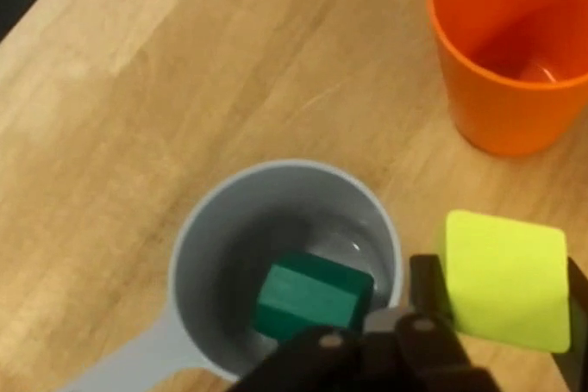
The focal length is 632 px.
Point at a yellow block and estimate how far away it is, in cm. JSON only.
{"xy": [508, 281], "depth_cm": 15.5}
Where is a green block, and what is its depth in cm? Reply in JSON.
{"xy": [315, 296], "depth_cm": 24.4}
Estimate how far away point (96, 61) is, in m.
0.334
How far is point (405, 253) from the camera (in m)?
0.288
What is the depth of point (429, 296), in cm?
14.2
